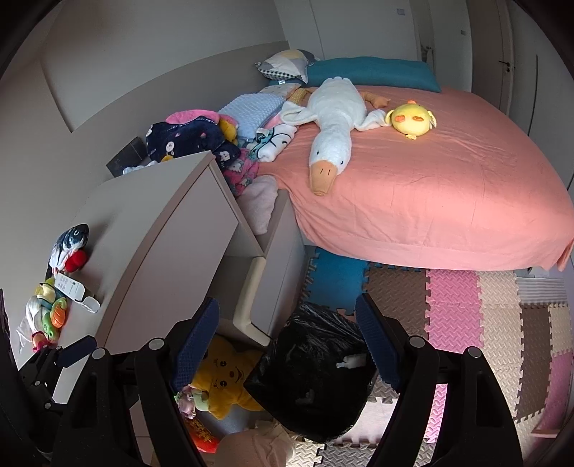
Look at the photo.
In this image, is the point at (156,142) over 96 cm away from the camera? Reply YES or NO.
NO
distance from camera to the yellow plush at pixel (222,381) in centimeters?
67.0
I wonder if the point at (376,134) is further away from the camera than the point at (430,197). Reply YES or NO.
YES
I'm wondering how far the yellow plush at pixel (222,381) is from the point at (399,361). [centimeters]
81.5
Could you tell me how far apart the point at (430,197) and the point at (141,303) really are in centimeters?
77.2
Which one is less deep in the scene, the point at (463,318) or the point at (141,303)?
point at (141,303)
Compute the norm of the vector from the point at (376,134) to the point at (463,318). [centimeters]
85.9
